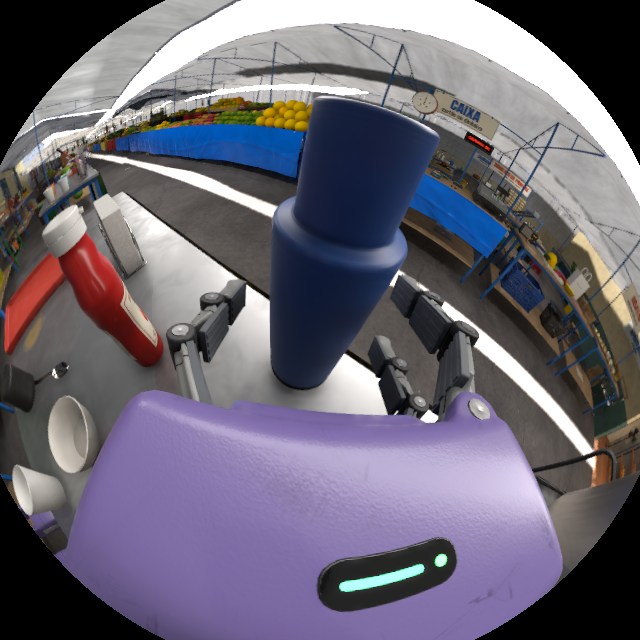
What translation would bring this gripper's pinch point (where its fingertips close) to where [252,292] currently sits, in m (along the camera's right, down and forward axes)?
(-0.098, -0.036, 0.161)

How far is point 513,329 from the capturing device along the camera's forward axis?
6.179ft

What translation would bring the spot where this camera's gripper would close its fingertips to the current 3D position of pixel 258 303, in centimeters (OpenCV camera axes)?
(-8.6, -1.8, 15.2)

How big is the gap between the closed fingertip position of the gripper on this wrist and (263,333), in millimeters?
148

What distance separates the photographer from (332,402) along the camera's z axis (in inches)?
9.52

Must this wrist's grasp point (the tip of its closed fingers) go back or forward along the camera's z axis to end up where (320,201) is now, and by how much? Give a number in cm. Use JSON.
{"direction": "back", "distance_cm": 7.1}

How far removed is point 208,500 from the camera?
1.7cm

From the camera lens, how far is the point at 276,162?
7.713ft

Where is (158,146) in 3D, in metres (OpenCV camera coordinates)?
(-4.029, -4.328, 2.960)

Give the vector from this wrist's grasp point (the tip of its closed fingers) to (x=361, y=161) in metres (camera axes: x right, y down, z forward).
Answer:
(0.017, -0.048, -0.089)

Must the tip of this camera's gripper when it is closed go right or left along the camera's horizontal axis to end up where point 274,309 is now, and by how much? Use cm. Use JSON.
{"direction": "left", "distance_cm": 2.8}

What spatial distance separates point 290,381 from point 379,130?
21.8 cm

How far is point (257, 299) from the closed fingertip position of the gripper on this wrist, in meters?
0.18

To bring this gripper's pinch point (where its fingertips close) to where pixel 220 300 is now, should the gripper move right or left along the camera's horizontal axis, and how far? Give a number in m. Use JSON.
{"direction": "left", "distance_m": 0.054}

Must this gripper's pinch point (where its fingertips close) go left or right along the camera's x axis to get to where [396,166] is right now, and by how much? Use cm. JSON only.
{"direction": "right", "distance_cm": 2.9}

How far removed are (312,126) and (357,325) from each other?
0.364ft

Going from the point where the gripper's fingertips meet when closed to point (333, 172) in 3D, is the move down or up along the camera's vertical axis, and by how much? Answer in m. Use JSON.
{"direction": "up", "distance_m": 0.048}

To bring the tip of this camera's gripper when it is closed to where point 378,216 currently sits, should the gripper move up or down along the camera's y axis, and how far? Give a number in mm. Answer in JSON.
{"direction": "up", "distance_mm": 36}

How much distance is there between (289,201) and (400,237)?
65 millimetres

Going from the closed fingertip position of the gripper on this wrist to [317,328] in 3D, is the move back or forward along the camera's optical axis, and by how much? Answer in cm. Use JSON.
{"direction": "back", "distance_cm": 2.2}
